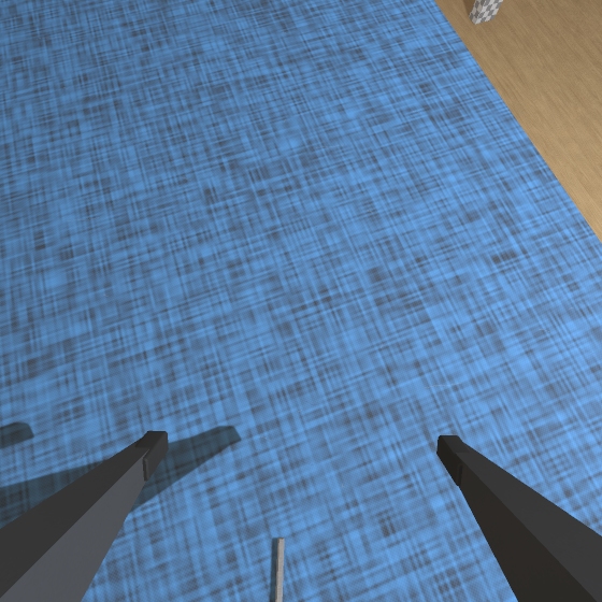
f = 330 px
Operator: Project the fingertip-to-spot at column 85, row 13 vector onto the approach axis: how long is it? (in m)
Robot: 0.214
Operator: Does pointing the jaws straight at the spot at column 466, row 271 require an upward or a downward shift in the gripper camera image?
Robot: up
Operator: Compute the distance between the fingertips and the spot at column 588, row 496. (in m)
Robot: 0.177
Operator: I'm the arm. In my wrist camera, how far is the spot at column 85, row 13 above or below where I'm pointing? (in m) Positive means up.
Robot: 0.274
